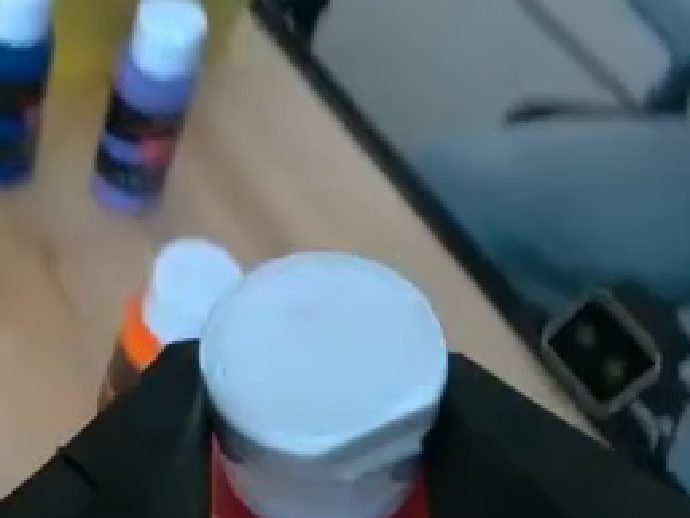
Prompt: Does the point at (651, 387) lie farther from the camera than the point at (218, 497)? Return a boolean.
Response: True

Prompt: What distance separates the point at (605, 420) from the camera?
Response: 39.7 centimeters.

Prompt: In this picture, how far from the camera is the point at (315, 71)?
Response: 49.2 centimeters.

